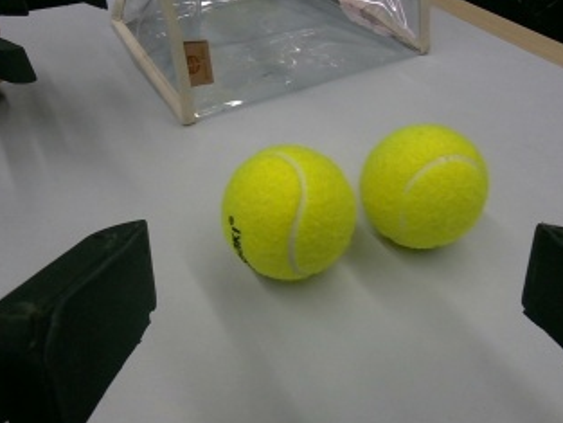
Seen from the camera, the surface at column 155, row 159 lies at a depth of 10.9 inches.
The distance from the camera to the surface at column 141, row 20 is 16.5 inches.
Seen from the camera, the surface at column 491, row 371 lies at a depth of 6.9 inches.
